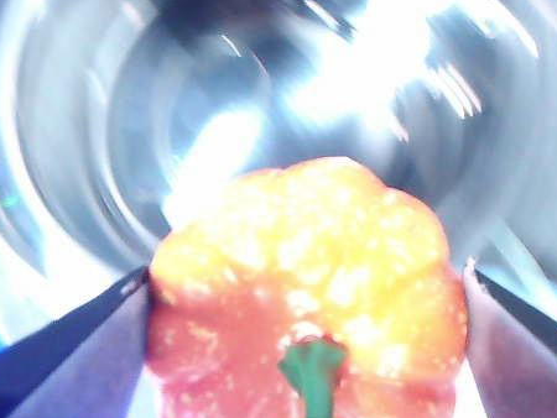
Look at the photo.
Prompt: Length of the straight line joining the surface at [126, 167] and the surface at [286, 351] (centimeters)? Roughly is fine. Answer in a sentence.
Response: The distance from the surface at [126, 167] to the surface at [286, 351] is 22cm.

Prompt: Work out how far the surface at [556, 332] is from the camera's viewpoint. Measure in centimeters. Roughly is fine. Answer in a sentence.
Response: The range from the camera to the surface at [556, 332] is 10cm.

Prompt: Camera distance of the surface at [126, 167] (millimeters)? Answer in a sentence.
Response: The distance between the lens and the surface at [126, 167] is 306mm.

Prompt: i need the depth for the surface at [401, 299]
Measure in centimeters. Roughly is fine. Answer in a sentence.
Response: Along the camera's viewing axis, the surface at [401, 299] is 11cm out.

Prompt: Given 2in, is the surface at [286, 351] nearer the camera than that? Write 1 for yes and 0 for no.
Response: 0

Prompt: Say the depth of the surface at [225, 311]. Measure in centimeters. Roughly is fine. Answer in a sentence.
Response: The surface at [225, 311] has a depth from the camera of 11cm.

